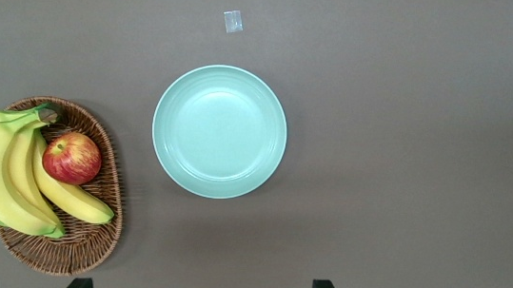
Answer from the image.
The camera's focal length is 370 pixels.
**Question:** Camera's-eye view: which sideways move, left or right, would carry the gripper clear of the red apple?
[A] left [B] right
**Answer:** [B]

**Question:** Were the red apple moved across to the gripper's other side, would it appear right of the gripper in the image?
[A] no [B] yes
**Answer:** [B]

